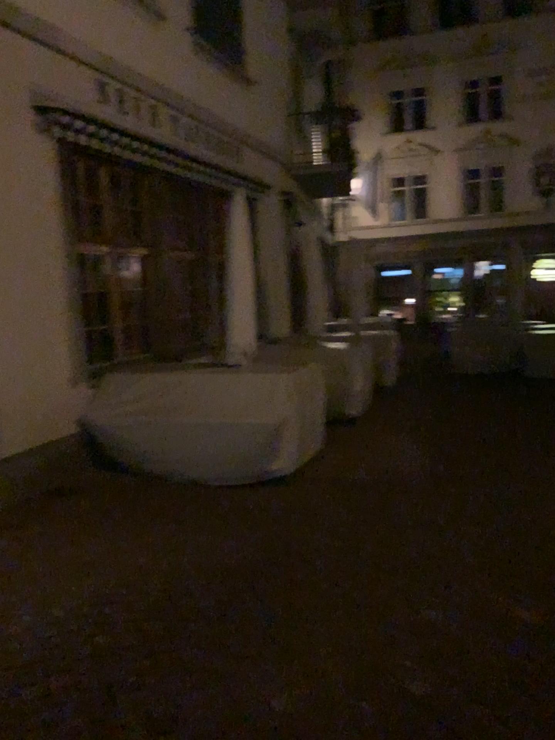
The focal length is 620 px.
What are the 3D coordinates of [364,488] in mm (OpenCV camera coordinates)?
(698, 1005, 4922)

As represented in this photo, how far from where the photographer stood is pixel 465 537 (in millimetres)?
4012

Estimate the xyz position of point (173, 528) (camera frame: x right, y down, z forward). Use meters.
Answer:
(-0.67, 1.10, 4.07)

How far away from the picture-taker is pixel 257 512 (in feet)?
14.5

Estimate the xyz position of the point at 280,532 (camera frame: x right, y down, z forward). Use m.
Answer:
(0.03, 1.11, 4.05)

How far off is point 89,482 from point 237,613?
2.37 m

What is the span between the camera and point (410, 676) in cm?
258

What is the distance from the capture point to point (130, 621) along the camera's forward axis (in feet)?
9.63

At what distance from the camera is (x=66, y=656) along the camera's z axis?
2.67 m

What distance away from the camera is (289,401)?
4812mm

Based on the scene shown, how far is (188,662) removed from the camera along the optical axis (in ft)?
8.65

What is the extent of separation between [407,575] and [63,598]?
1.85 metres

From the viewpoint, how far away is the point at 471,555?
377 centimetres

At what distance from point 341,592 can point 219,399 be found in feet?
6.86

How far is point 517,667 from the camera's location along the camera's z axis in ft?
8.76

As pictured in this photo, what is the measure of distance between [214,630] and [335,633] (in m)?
0.56
